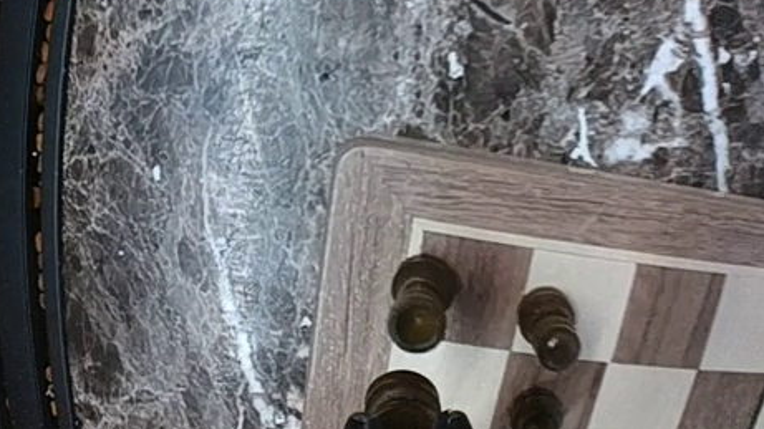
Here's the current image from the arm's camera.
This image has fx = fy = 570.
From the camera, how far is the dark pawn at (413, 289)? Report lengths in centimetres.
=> roughly 12.6 centimetres
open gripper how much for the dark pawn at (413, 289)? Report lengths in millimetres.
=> roughly 13 millimetres
